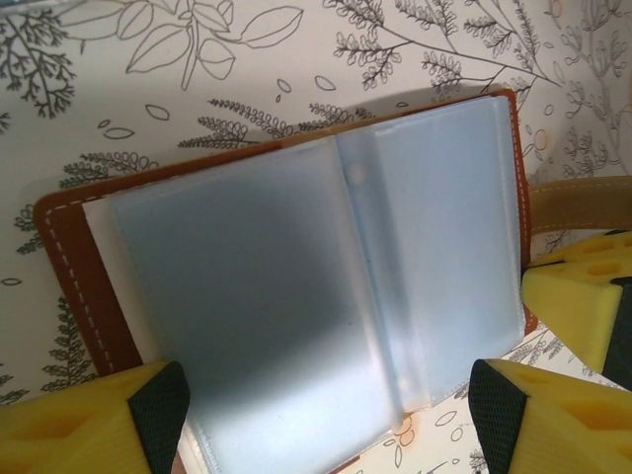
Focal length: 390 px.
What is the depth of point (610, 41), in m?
0.183
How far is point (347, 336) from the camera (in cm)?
11.2
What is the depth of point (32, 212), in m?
0.082
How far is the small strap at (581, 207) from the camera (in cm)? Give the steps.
True size ≈ 2.0 cm
Opposite edges: (580, 179), (582, 228)
Size in the image = √((582 − 580)² + (228 − 179)²) = 49 px
Distance = focal length × true size / size in the image = 390 × 2.0 / 49 = 15.9 cm
